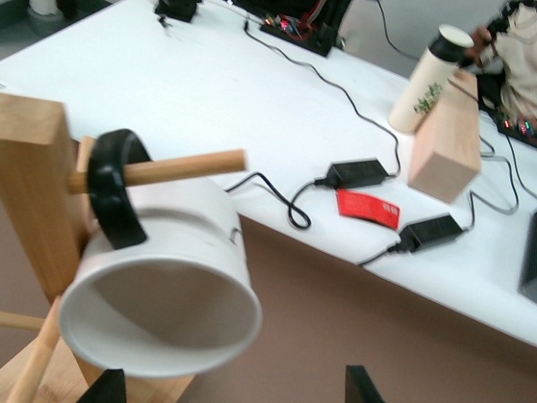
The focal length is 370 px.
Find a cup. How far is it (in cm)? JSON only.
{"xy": [163, 307], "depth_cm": 21.9}
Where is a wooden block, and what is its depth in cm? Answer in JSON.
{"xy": [445, 163], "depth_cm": 66.0}
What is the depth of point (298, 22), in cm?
95.5
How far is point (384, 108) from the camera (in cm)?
87.1
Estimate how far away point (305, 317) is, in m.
0.49
